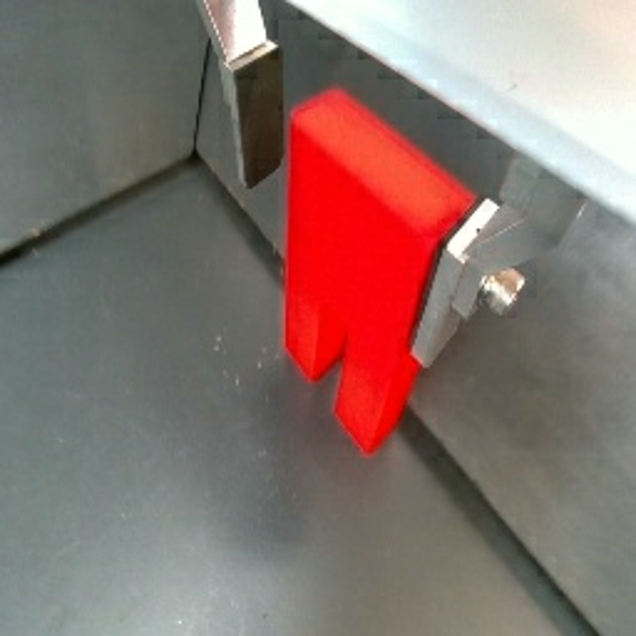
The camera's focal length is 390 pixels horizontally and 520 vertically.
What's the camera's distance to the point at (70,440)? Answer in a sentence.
The point at (70,440) lies at roughly 17.8 cm from the camera.
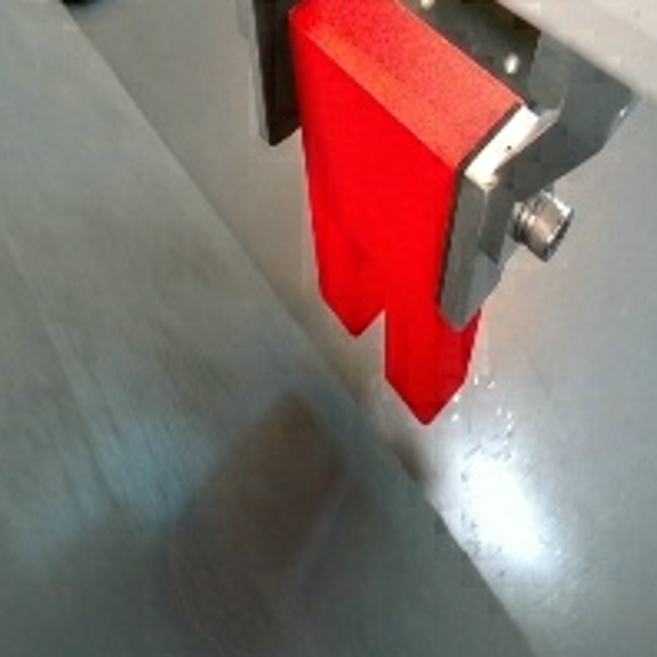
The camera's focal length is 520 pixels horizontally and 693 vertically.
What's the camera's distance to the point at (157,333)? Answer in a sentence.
The point at (157,333) lies at roughly 19.0 cm from the camera.
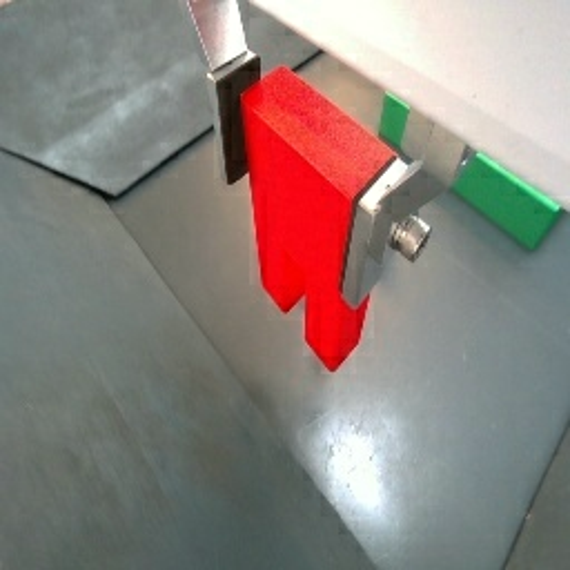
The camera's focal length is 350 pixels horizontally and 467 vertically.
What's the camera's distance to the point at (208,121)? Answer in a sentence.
The point at (208,121) lies at roughly 51.8 cm from the camera.
